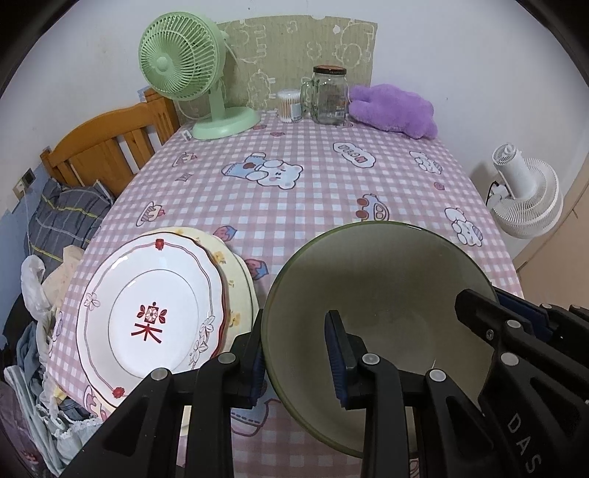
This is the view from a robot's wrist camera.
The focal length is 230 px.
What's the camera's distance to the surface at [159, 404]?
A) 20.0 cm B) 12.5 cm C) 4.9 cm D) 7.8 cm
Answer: C
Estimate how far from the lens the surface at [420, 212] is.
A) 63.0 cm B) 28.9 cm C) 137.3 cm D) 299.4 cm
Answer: B
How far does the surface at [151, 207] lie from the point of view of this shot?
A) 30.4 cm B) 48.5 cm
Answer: A
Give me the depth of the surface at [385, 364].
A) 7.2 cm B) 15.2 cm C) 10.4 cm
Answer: A
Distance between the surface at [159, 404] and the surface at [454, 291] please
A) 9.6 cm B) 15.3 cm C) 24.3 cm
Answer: B
